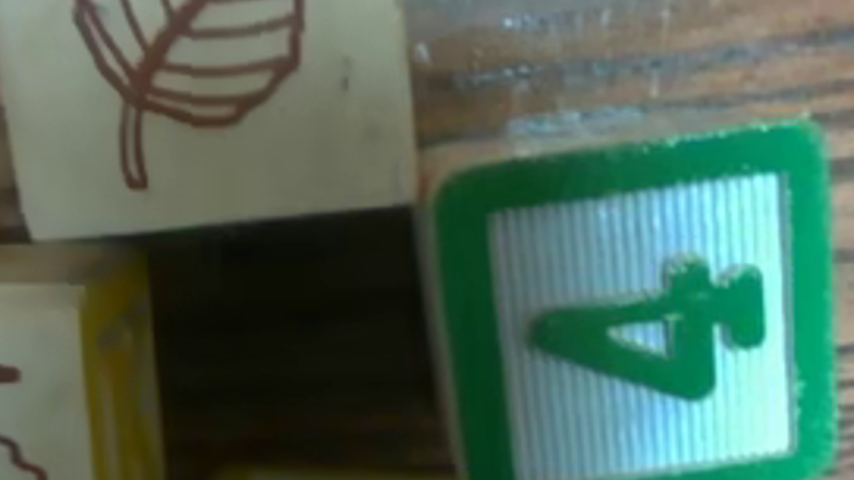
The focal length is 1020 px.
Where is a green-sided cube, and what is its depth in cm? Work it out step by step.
Position in the image: (632, 258)
Edge pixels: (446, 354), (829, 304)
Apparent size = √((829 − 446)² + (354 − 304)²) = 386 px
True size ≈ 3.0 cm
Distance = focal length × true size ÷ apparent size = 1020 × 3.0 ÷ 386 = 7.9 cm
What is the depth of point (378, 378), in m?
0.110
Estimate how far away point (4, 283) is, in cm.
7.9
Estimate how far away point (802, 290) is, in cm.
7.8
